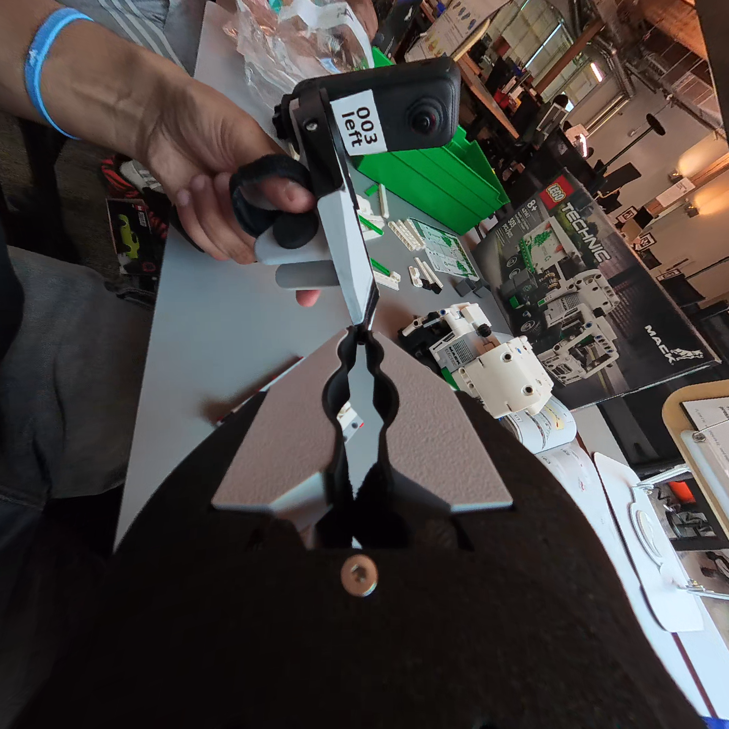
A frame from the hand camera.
From where the picture was taken, the green bin at [426, 177] is about 51 cm away.
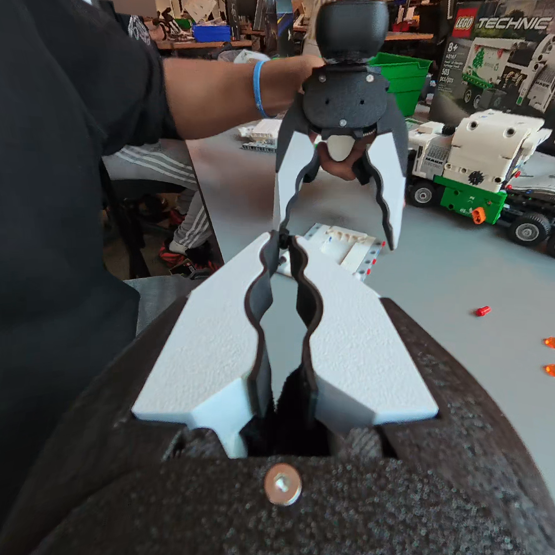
From where the picture was taken, pixel [214, 217] is about 36 cm away.
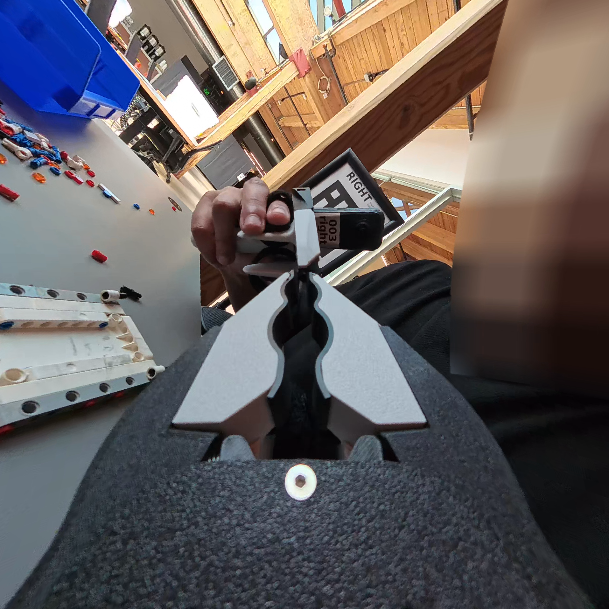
From where the picture was taken, the white Lego assembly at [65, 346] is about 14 cm away.
